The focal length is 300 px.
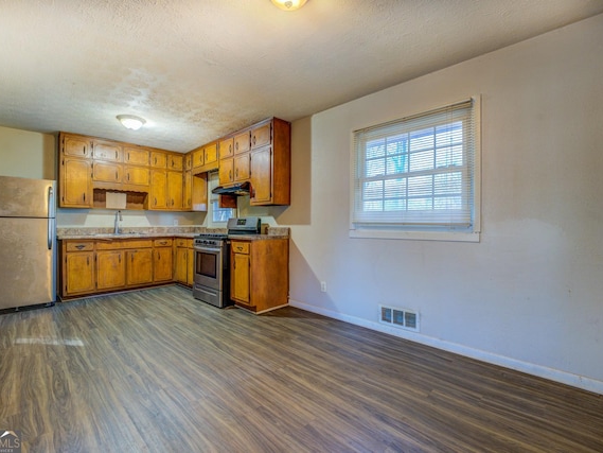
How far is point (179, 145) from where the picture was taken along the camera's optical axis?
5137mm

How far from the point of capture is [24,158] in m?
4.24

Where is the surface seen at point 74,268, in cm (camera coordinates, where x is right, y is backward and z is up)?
(-325, -413, -61)

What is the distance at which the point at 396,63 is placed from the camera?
2.57 meters

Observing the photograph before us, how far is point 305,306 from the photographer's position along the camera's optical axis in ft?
12.6

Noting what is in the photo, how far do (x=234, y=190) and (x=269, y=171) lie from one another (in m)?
0.92

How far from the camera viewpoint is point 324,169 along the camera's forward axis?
3634 millimetres

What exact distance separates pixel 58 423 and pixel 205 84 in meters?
2.83

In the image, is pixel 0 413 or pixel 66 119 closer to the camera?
pixel 0 413

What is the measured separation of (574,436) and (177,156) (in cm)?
604

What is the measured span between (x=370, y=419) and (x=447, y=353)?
1.24 m

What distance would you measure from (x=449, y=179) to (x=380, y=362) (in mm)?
1667

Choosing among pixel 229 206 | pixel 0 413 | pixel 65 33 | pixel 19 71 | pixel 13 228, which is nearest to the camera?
pixel 0 413

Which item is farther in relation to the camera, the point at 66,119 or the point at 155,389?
the point at 66,119

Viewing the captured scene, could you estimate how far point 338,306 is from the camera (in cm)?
348

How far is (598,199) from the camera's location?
2040 mm

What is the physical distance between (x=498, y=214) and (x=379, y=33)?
167 centimetres

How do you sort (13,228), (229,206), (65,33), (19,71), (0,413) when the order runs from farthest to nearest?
(229,206)
(13,228)
(19,71)
(65,33)
(0,413)

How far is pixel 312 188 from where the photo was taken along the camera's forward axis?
378 cm

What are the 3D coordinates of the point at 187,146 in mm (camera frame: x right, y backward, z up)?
(-2051, -5214, 1419)

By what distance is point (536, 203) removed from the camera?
2256 mm

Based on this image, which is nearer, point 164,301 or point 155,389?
point 155,389

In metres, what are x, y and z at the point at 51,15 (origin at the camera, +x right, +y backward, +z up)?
(-1.67, -1.92, 1.41)
